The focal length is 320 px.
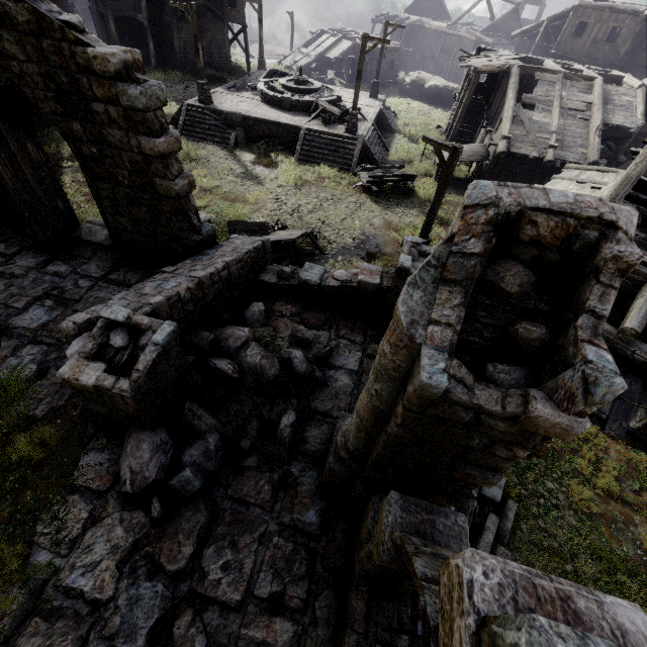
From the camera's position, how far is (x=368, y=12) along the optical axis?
238ft

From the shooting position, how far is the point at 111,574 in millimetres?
4930

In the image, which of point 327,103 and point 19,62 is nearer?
point 19,62

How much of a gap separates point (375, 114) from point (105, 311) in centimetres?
2473

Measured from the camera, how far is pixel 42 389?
266 inches

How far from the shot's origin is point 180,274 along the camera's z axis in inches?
310

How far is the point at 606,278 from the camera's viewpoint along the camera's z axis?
2.52m

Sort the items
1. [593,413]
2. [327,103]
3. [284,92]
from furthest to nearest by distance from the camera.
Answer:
[284,92], [327,103], [593,413]

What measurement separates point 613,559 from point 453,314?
7.55 meters

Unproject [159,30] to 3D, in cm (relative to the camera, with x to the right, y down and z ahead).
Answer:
(-1624, -2894, 3198)

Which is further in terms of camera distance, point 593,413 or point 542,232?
point 593,413

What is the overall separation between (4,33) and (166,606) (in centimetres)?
1090

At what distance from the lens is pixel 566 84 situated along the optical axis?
19094 mm

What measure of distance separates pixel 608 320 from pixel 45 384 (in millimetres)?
15453

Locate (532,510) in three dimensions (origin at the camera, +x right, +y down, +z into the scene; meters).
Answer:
(4.49, 4.01, 6.95)

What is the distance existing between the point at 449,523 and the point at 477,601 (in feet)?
7.15

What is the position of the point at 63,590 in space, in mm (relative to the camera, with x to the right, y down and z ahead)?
(-3825, 3929, 4754)

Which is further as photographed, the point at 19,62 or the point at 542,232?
the point at 19,62

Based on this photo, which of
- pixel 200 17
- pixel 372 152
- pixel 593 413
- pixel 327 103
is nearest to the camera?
pixel 593 413

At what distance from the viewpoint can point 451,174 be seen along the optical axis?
11.5 meters

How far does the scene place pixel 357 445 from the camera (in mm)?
4738

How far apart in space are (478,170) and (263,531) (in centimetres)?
2155

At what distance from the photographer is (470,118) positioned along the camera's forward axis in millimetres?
25672
